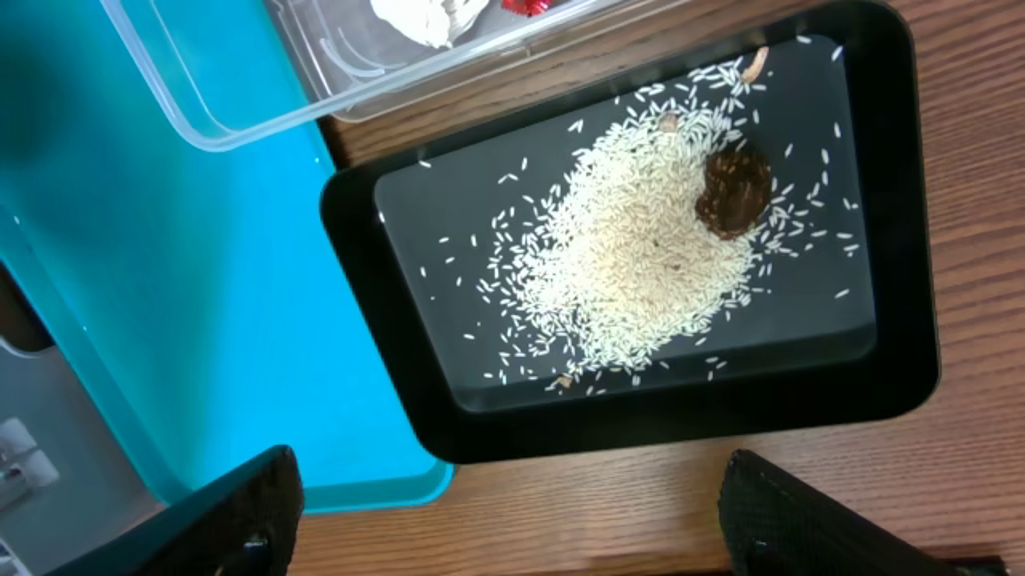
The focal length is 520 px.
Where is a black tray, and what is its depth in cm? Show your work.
Location: (835, 365)
Endpoints: (388, 367), (923, 189)
Span in the image = sqrt((923 - 388)**2 + (367 - 189)**2) = 564 px
Real span ~ 27.4 cm
Depth = focal length * real span / span in the image = 520 * 27.4 / 564 = 25.3 cm
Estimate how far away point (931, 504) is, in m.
0.295
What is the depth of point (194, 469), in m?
0.449
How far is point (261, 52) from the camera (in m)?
0.297
